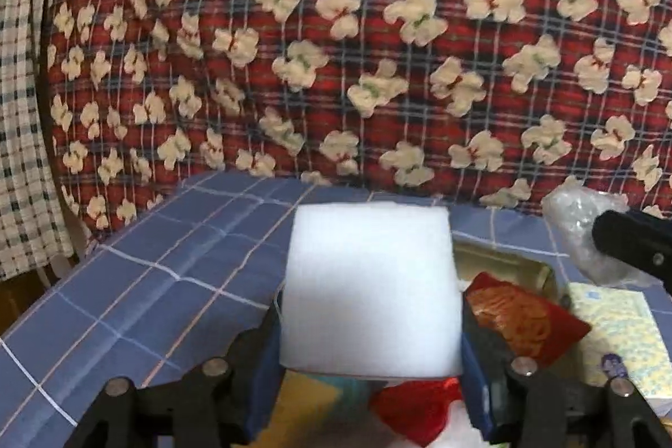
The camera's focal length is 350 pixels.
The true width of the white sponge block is 5.3cm.
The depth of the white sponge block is 9.8cm.
